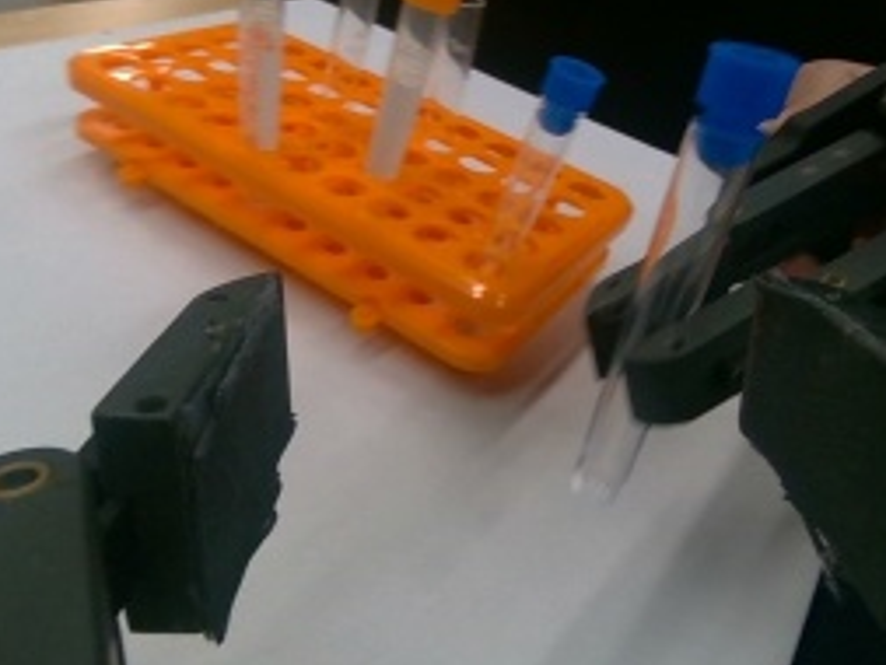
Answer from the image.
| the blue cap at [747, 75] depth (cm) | 13.5 |
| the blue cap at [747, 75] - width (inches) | 0.5 |
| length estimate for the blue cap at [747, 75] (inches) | 0.9 |
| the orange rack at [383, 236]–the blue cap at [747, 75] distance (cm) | 16.5 |
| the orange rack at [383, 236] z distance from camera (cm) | 28.1 |
